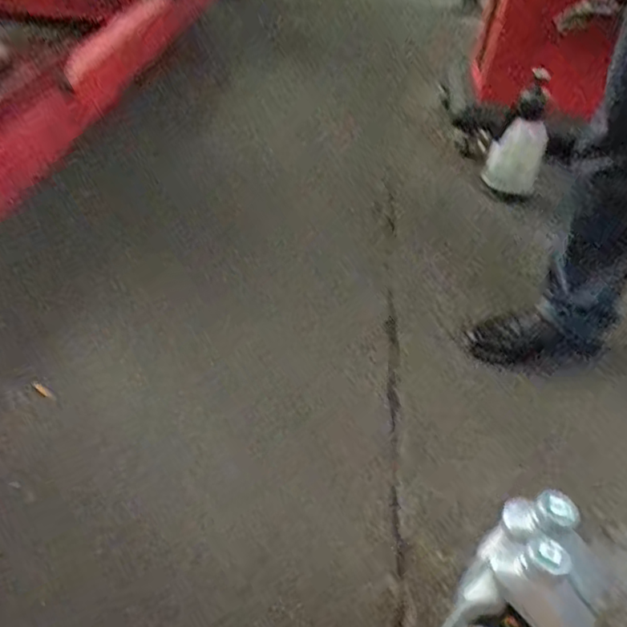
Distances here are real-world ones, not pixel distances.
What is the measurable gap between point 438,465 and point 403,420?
0.296ft

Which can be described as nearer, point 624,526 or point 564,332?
point 624,526

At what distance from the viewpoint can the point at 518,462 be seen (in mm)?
997

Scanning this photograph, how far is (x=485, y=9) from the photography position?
2.057 m

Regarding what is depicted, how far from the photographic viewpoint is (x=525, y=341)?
1.138 m

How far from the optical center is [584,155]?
105.9cm

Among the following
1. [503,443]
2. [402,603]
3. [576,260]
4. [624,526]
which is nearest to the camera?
[402,603]

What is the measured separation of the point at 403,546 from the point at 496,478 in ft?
0.739

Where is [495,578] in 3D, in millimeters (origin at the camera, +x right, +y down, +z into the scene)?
(179, 261, 610)

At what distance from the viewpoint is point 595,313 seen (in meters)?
1.124

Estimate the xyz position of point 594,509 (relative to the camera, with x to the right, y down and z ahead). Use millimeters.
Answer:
(420, 293, 926)

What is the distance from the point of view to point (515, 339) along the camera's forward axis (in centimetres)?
113.7

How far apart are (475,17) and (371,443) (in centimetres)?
179.9

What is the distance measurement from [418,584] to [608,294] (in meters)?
0.637

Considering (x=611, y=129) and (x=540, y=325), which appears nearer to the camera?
(x=611, y=129)

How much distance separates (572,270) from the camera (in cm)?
112.5

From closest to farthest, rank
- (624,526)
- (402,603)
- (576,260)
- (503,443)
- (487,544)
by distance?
(487,544) < (402,603) < (624,526) < (503,443) < (576,260)

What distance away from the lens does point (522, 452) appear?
3.321 ft

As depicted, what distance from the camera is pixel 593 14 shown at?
65.43 inches

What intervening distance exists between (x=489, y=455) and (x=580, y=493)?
142 mm

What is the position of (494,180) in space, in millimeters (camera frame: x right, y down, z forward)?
(506, -371, 1735)

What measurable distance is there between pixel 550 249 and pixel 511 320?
14.7 cm
